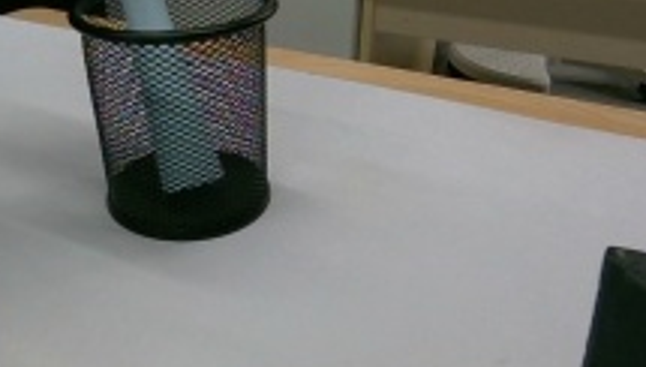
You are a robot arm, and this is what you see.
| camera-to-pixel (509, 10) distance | 145.8 cm |
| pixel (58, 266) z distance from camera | 27.4 cm |
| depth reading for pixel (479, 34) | 150.9 cm |
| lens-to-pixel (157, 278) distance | 27.2 cm |
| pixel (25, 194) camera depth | 32.7 cm |
